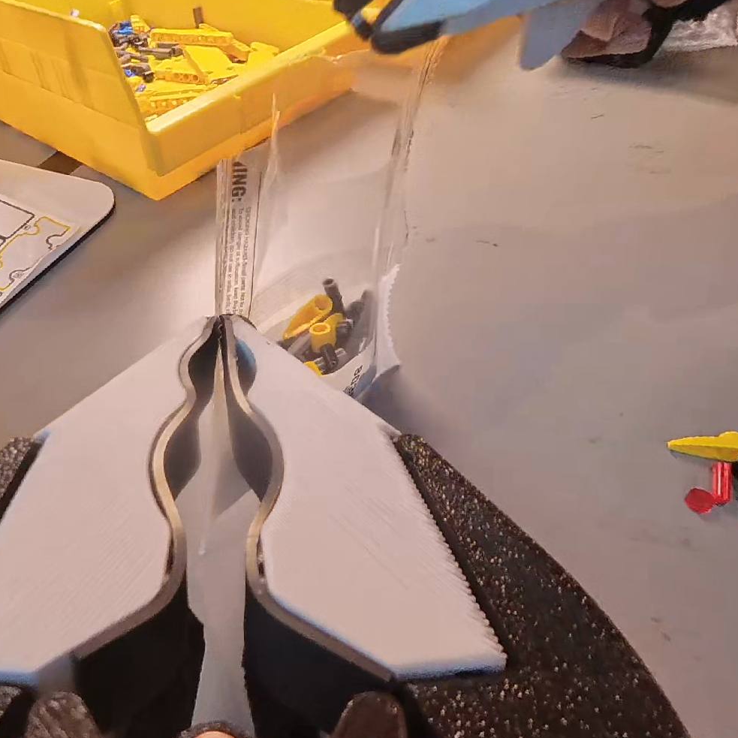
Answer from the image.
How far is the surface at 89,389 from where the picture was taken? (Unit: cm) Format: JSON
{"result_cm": 25.0}
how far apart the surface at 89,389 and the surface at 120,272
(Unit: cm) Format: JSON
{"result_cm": 8.3}
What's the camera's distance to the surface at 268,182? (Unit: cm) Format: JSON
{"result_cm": 13.8}
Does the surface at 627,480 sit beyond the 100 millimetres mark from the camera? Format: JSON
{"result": true}
